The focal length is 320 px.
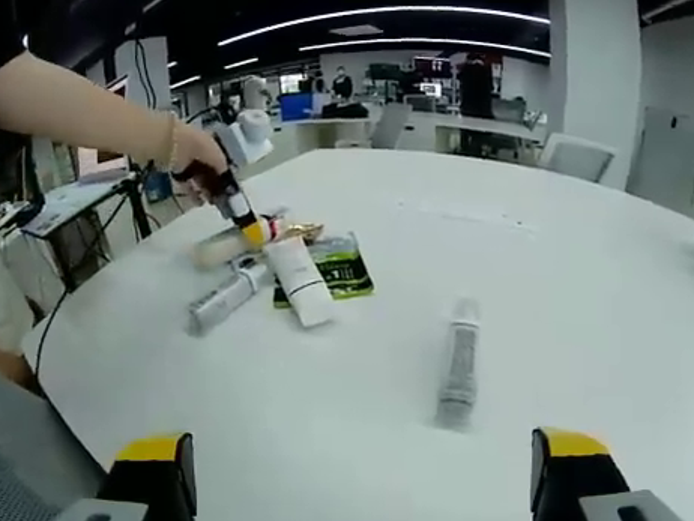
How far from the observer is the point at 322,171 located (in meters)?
0.884

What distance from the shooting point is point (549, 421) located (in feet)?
0.640

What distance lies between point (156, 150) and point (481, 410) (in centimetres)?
44.9

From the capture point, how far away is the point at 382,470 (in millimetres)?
183

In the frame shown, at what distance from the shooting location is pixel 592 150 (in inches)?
36.06

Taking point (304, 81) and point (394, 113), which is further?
point (304, 81)

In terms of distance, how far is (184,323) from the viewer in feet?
1.116

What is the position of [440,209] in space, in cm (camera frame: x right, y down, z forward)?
(17.8, -10.0, 58.6)

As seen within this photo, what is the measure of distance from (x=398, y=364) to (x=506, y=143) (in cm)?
346.0

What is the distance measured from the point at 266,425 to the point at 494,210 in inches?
21.91

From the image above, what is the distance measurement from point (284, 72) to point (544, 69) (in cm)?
502.8

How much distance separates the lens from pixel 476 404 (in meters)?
0.222

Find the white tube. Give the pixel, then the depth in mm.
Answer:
[302, 287], 333 mm

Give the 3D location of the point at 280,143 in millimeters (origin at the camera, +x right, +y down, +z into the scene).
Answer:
(-596, -1053, 2662)

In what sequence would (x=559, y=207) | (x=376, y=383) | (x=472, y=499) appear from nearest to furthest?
(x=472, y=499) < (x=376, y=383) < (x=559, y=207)

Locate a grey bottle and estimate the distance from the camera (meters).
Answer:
[455, 362], 0.230 meters

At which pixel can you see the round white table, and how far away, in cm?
(606,308), 30.5 cm

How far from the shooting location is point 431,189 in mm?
694

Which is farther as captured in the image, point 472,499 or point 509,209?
point 509,209

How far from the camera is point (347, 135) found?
9.706 ft
